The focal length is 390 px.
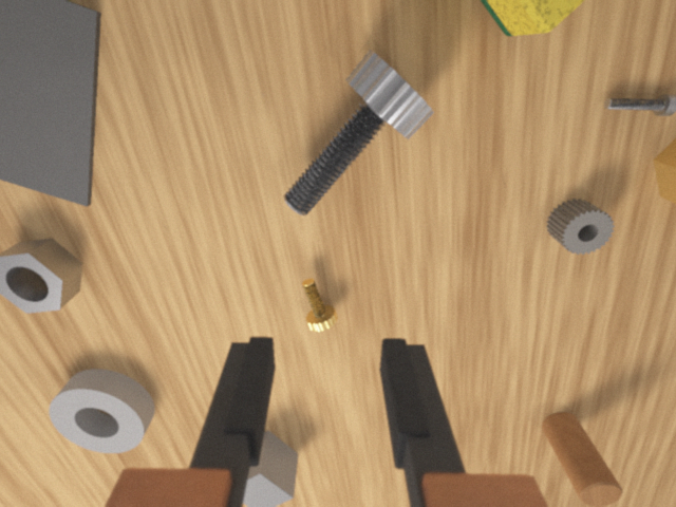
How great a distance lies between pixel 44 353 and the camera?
0.267 metres

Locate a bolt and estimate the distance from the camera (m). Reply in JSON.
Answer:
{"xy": [360, 128], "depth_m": 0.172}

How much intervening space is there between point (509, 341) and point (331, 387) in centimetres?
12.5

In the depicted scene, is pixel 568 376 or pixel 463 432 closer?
pixel 568 376

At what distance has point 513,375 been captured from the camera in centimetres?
27.2

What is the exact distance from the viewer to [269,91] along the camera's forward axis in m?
0.188

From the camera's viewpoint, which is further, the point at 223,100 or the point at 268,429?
the point at 268,429

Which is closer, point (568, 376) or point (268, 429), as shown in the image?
point (568, 376)

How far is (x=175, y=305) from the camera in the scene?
0.247 meters

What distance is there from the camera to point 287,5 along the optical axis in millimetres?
171

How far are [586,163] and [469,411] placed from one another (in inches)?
7.31

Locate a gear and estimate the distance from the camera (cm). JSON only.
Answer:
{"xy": [574, 220], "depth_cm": 19.9}

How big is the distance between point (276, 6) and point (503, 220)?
0.157 m

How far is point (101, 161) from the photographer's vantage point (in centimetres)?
20.4

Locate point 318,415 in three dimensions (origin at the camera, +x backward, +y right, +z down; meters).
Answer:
(-0.293, -0.016, 0.123)

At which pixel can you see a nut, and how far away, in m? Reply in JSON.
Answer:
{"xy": [30, 283], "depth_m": 0.230}

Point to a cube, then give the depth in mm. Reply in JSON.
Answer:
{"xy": [271, 474], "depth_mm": 278}

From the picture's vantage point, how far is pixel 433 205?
0.215m

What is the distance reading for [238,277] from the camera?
237mm

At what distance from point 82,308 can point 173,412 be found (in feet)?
0.347

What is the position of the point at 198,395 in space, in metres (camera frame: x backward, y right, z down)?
(-0.285, -0.105, 0.106)
